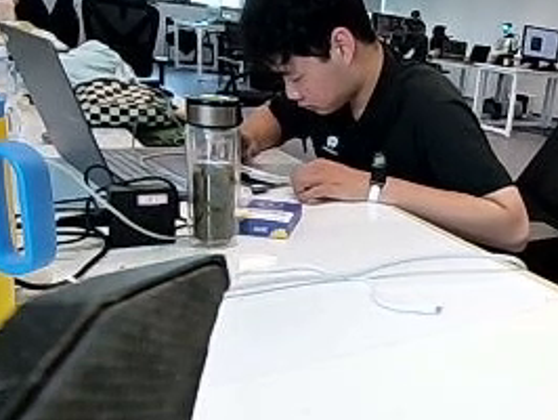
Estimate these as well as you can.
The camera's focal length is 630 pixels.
> Estimate the distance between the camera and the spot at pixel [529, 286].
(A) 175.3 cm (B) 73.2 cm (C) 47.3 cm (D) 113.3 cm
B
> Check: the spot at pixel [342, 47] nearer than 40 cm to camera?
(A) Yes (B) No
B
> Camera-to-spot at pixel [313, 297] range?
(A) 230.2 cm (B) 103.8 cm (C) 154.5 cm (D) 69.7 cm
D
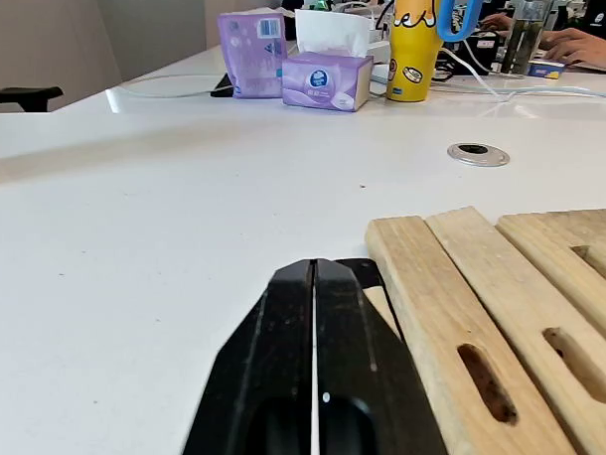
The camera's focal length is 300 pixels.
> Estimate the distance between the camera and the spot at pixel [300, 73].
(A) 46.1 cm (B) 21.3 cm
A
> Check: the spot at pixel [26, 249] nearer than 41 cm to camera?
(A) No (B) Yes
B
> Camera-to-spot at pixel [550, 120] range?
(A) 41.5 cm (B) 23.4 cm
A
